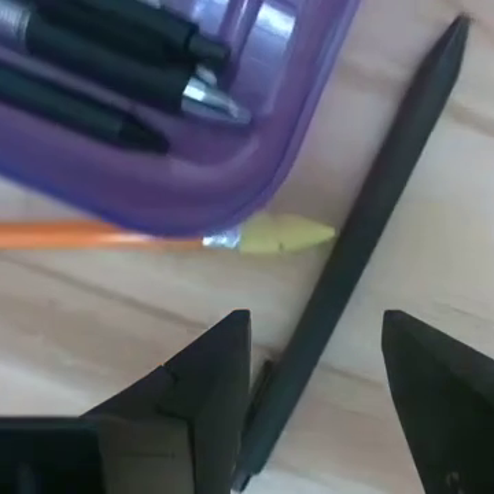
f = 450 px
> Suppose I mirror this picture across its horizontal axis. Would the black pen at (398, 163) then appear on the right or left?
Right.
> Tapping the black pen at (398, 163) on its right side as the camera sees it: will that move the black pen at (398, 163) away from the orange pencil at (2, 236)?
No.
